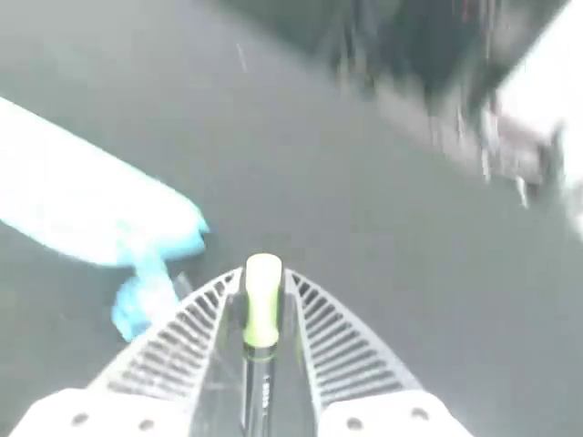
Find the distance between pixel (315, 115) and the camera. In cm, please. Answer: 44.0
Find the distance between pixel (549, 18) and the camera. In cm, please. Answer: 118.9
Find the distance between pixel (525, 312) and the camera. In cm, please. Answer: 36.9
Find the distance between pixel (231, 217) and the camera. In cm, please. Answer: 36.4
